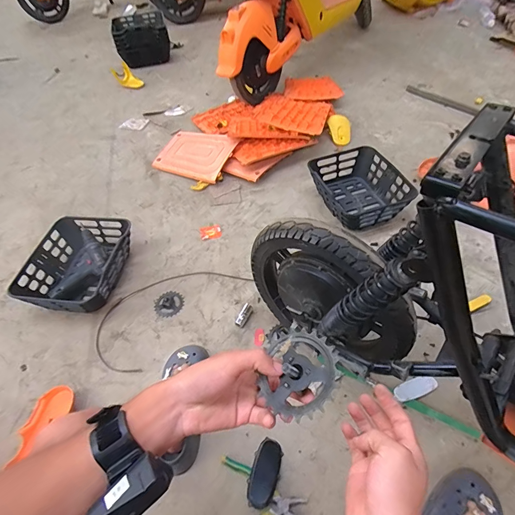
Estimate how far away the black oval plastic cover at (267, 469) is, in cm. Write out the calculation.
Endpoints: (274, 440), (255, 508)
Physical size ≈ 14.9 cm
Size in pixels = sqrt((274 - 255)^2 + (508 - 440)^2) = 71 px
Focal length ≈ 340 px
Depth = focal length * physical size / size in pixels = 340 * 14.9 / 71 = 71.4 cm
